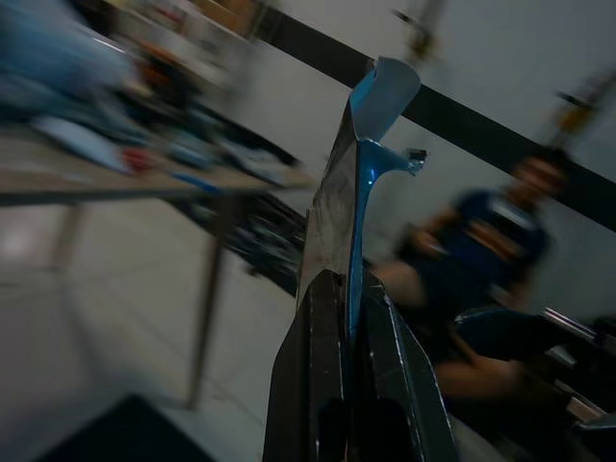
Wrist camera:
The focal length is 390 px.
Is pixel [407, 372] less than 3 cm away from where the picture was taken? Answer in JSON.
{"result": false}

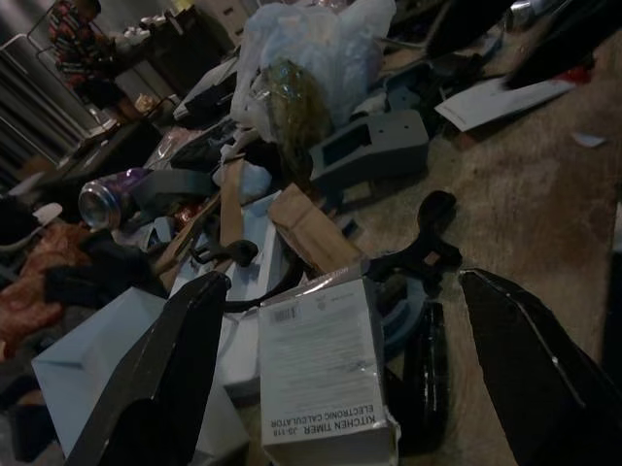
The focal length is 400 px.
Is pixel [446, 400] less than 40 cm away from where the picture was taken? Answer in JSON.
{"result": true}

